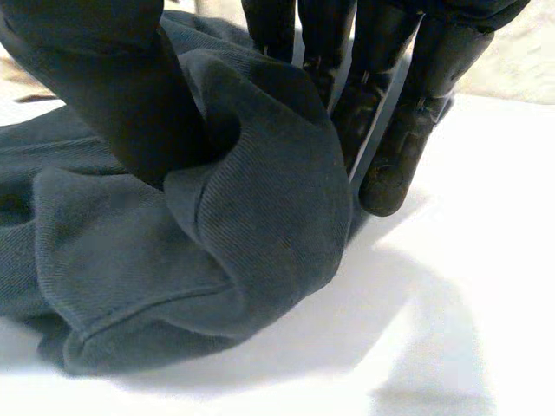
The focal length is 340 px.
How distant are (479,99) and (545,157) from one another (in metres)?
0.23

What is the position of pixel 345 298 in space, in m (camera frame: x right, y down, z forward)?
(0.032, 0.043, 0.156)

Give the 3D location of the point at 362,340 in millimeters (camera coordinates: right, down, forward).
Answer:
(35, 54, 136)

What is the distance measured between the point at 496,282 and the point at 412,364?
0.231 feet

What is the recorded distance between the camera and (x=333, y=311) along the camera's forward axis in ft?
0.49

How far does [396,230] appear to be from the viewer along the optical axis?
202mm

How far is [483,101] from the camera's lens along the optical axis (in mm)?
482

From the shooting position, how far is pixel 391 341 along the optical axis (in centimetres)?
13.6

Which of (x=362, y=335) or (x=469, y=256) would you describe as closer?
(x=362, y=335)

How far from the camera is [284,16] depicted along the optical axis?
124 mm

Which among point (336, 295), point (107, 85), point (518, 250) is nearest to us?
point (107, 85)

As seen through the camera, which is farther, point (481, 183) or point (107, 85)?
point (481, 183)

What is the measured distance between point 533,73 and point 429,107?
1.566ft

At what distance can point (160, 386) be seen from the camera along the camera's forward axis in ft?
0.40

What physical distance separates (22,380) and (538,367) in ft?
0.62

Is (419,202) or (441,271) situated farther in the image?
(419,202)

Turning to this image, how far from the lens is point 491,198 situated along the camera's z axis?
0.766 feet

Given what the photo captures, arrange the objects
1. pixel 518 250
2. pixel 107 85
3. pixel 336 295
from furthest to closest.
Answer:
pixel 518 250 > pixel 336 295 > pixel 107 85

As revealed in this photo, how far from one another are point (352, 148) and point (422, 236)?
98mm

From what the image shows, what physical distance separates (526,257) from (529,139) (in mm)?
226

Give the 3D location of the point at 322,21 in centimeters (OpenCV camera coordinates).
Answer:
(1.6, -6.3, 11.7)

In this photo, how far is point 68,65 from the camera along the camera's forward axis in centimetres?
6.0

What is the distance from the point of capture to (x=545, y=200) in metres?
0.23
